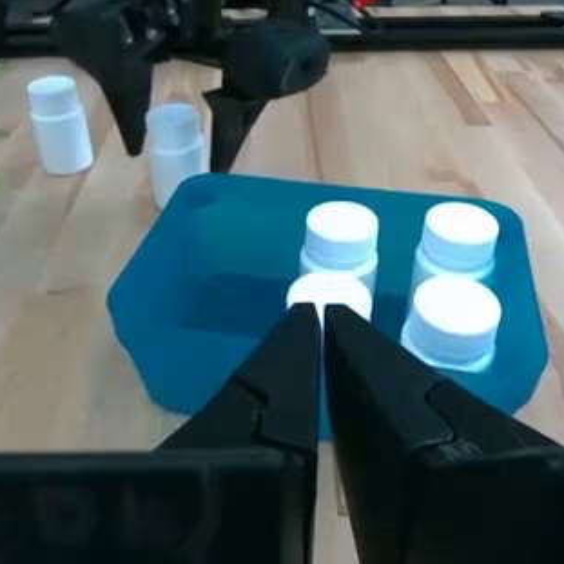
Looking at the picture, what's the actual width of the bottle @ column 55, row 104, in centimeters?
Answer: 4 centimeters
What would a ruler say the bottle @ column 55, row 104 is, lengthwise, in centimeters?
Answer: 8 centimeters
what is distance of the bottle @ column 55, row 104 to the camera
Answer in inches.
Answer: 18 inches
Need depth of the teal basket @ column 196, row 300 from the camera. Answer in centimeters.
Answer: 35 centimeters
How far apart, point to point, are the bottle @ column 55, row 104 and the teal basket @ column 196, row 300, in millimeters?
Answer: 204 millimeters
